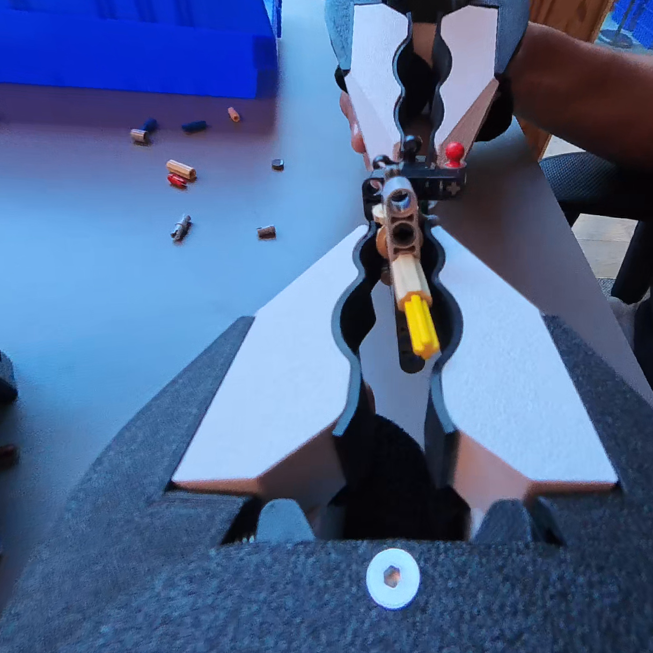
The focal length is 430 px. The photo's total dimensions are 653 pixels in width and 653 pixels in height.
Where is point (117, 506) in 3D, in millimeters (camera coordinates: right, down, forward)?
(-27, 24, 70)

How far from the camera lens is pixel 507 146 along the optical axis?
31.5 cm

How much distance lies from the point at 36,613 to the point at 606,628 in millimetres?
64

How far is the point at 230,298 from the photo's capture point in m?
0.226

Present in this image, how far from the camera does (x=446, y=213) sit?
0.267m

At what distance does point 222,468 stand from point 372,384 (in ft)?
0.435

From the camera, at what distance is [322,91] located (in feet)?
1.147

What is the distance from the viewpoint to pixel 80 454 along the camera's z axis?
0.184 m

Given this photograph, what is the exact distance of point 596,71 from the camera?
263 mm

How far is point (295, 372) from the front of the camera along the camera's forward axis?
0.085 meters

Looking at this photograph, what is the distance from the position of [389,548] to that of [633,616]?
0.090 ft

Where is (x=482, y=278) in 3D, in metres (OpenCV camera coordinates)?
(0.040, -0.012, 0.102)

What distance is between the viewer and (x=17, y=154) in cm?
28.4

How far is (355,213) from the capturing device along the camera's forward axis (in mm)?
264

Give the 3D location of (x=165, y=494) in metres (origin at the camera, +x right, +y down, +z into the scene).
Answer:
(-0.022, 0.023, 0.070)
